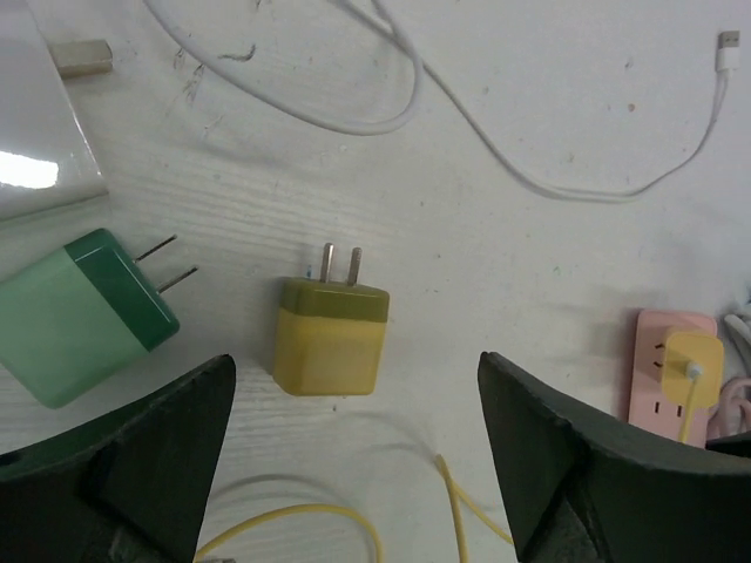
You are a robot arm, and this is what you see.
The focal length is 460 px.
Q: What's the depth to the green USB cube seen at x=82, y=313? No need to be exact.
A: 5 inches
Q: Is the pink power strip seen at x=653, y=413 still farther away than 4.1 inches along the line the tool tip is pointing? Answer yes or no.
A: no
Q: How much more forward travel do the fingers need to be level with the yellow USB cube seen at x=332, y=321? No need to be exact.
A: 1 inch
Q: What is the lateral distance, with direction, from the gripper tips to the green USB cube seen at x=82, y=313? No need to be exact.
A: left 3 inches
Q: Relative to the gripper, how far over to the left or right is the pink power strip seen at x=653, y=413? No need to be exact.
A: right 7 inches
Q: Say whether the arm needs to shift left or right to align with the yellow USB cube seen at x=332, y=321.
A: left
